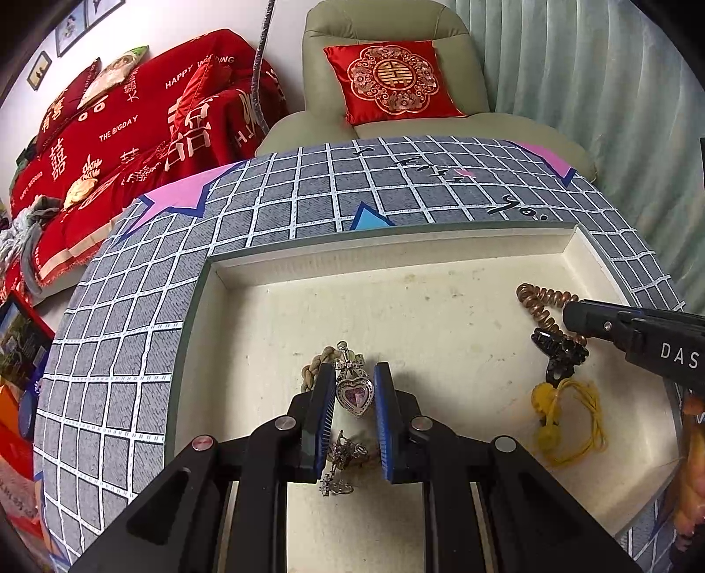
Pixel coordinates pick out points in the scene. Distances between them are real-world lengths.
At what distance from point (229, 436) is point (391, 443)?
0.331 feet

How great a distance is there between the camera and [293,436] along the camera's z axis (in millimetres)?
70

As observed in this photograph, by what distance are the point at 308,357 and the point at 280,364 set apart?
1.7cm

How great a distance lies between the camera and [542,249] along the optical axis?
0.185 metres

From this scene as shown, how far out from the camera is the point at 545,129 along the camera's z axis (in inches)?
23.16

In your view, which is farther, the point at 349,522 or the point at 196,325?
the point at 196,325

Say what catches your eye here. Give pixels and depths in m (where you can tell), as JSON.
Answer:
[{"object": "tray", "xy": [397, 247], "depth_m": 0.174}, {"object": "copper coil tie", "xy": [539, 302]}, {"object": "beige braided bracelet", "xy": [314, 369]}, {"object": "yellow elastic", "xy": [569, 421], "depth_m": 0.110}, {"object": "silver pendant", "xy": [354, 393], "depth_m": 0.123}, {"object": "black clip", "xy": [561, 351], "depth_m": 0.123}]

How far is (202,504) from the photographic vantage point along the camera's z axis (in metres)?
0.041

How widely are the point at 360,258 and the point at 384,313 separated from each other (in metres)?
0.040

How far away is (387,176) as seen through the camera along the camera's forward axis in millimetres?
273

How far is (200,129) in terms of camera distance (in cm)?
55.9

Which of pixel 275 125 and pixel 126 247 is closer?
pixel 126 247

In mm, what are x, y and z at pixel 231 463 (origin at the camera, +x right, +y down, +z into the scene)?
(-35, 45, 60)

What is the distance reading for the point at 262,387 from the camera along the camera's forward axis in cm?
14.0

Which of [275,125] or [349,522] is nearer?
[349,522]

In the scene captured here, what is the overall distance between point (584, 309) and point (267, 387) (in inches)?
7.52

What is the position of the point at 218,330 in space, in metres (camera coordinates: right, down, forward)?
(-0.087, 0.018, 0.157)

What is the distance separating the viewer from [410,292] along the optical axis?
0.567ft
